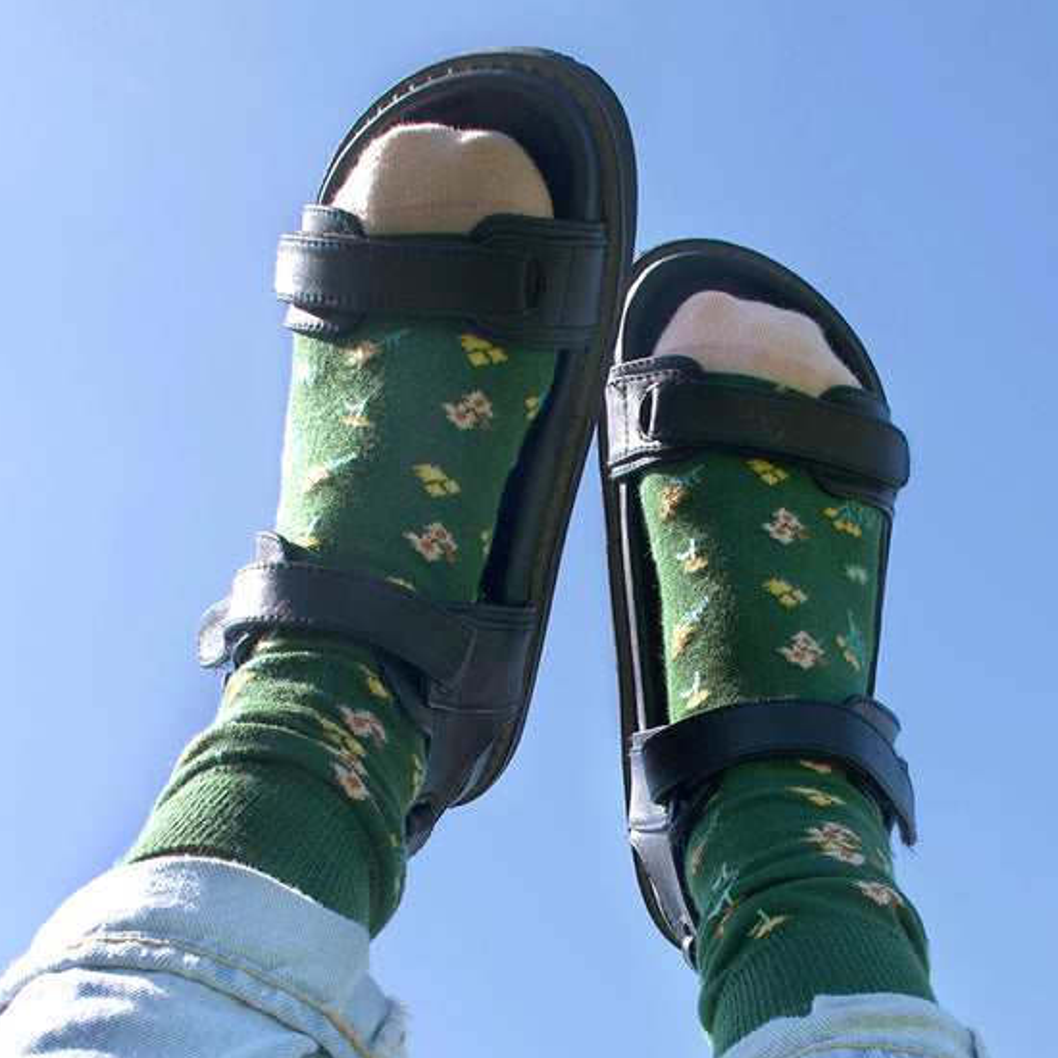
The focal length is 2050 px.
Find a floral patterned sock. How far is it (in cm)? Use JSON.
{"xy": [377, 516], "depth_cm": 63.5}
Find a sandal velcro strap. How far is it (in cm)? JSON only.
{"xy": [412, 651], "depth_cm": 56.6}
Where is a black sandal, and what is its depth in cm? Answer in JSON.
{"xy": [499, 302], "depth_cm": 67.9}
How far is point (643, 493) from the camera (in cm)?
72.5
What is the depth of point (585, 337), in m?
0.70
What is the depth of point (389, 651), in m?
0.56
